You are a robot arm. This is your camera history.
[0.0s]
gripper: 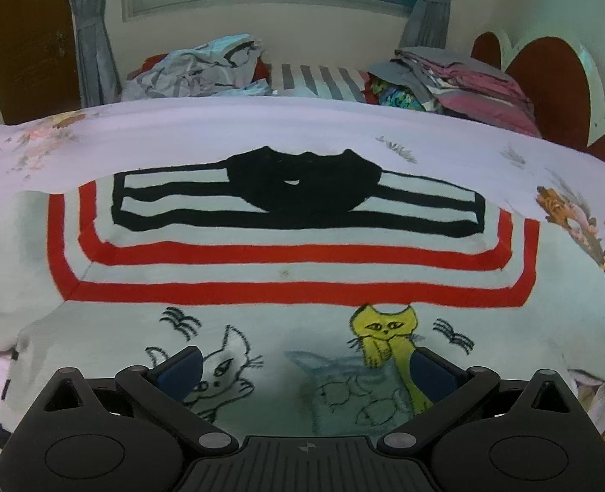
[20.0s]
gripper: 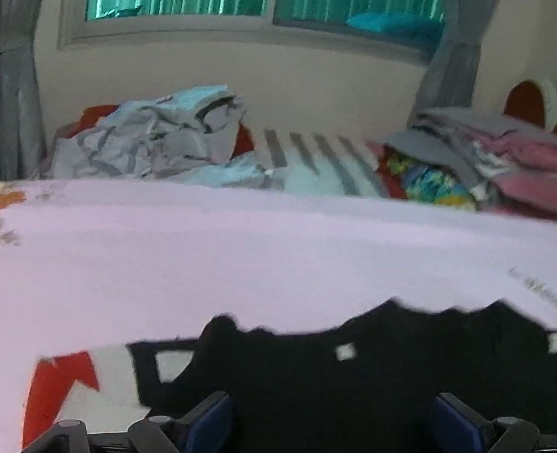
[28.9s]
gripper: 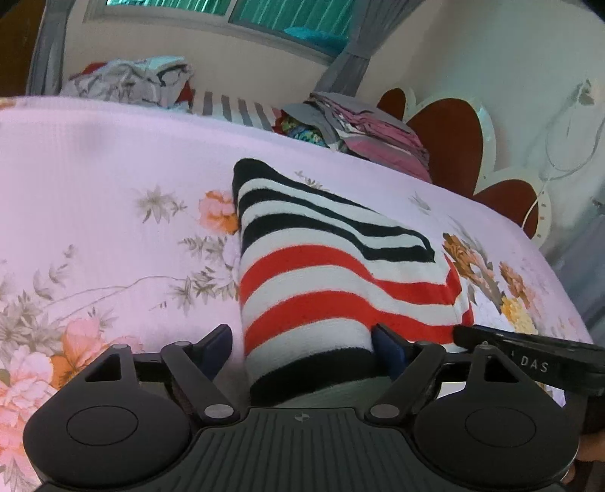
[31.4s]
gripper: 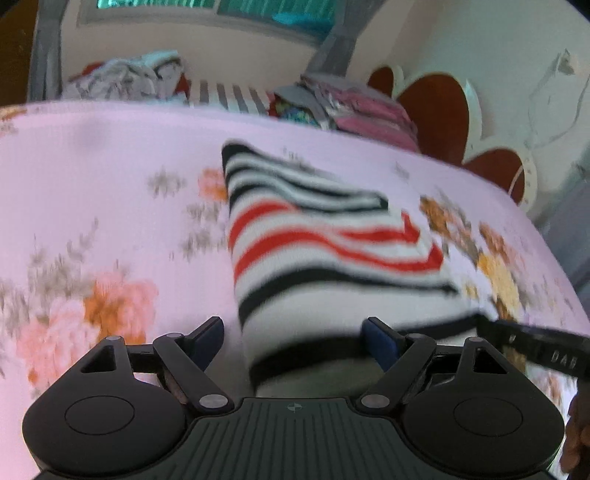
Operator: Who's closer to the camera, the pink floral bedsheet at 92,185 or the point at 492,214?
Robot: The pink floral bedsheet at 92,185
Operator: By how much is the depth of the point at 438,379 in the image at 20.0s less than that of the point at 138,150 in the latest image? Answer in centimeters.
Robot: 6.0 centimetres
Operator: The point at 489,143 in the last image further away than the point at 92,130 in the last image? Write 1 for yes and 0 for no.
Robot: 1
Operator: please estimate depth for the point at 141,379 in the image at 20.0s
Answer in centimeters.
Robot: 18.8 centimetres
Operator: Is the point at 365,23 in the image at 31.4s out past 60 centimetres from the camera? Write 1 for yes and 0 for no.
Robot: 1
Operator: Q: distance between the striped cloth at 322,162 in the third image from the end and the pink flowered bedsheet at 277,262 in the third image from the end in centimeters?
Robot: 110.6 centimetres
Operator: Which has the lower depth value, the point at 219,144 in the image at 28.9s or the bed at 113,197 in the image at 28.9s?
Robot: The bed at 113,197 in the image at 28.9s
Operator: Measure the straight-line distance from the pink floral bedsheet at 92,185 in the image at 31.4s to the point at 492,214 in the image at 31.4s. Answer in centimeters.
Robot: 72.2 centimetres
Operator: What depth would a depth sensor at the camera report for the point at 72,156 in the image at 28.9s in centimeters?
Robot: 18.7 centimetres
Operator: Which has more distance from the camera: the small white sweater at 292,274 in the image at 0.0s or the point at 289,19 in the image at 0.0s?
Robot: The point at 289,19 in the image at 0.0s
